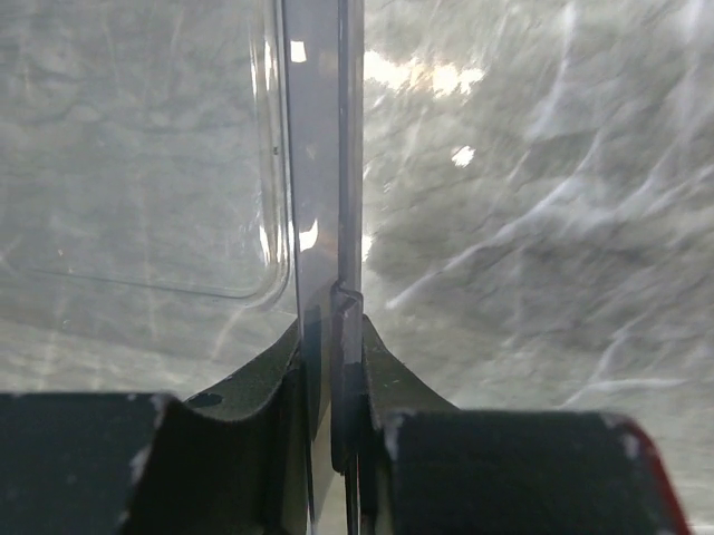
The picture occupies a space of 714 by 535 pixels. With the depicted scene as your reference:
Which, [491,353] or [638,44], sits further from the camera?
[491,353]

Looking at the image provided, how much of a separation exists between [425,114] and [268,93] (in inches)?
2.40

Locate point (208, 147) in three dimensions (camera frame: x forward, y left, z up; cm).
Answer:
(18.2, 6.2, 5.1)

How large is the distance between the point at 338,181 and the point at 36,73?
0.151 m

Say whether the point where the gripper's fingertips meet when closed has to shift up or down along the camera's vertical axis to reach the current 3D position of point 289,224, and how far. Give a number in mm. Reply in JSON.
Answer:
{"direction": "up", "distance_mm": 37}

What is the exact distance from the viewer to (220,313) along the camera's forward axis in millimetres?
211

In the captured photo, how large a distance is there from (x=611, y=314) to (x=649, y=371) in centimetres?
2.6

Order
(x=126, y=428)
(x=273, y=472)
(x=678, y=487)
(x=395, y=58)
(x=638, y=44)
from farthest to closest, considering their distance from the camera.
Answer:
(x=678, y=487)
(x=395, y=58)
(x=638, y=44)
(x=273, y=472)
(x=126, y=428)

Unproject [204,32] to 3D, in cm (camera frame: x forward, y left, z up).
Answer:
(16.5, 5.8, 9.1)

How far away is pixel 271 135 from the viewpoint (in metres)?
0.171

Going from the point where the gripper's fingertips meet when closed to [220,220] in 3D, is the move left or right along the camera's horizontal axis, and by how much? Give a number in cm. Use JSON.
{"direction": "left", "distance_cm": 5.4}

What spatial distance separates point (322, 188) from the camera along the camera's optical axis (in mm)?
171

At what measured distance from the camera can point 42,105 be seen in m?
0.200

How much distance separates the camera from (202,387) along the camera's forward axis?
0.765 ft

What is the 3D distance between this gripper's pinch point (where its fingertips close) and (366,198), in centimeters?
5.0

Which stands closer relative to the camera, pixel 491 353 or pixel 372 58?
pixel 372 58

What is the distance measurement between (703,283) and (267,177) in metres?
0.161

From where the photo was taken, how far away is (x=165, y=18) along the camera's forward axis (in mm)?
168

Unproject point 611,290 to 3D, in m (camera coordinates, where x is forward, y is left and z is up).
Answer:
(0.152, -0.090, -0.007)

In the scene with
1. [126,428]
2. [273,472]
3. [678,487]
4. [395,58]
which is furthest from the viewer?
[678,487]

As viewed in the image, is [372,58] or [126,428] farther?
[372,58]

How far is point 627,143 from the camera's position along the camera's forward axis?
0.136 metres

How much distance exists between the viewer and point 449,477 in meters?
0.030

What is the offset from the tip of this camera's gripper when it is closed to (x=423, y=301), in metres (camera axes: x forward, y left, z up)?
(0.027, -0.033, 0.005)

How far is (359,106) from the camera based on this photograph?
0.157 metres

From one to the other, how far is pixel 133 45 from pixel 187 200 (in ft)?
0.214
